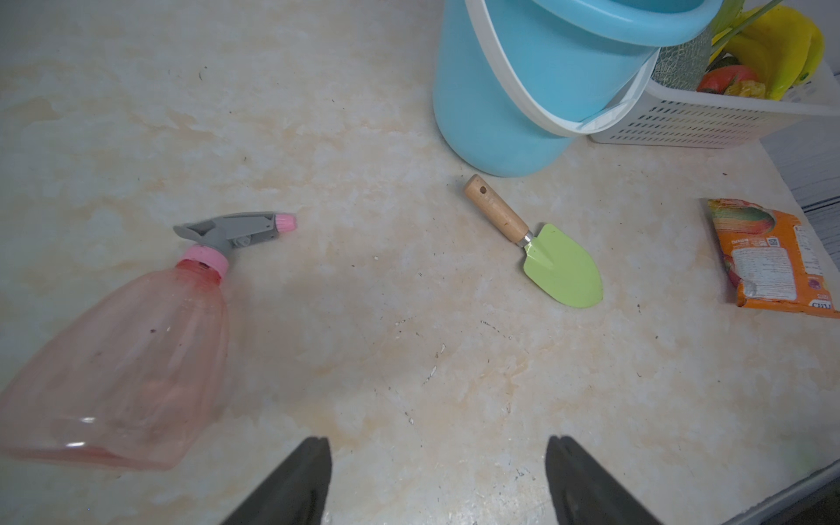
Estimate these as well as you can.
Operator: Tell me the along-axis distance from the gripper's tips to the pink spray bottle.
[A] 7.1 centimeters
[B] 10.9 centimeters
[C] 4.6 centimeters
Robot: C
Operator: Does reaching the pink spray bottle mean moving the hand left or right?
[A] right
[B] left
Robot: B
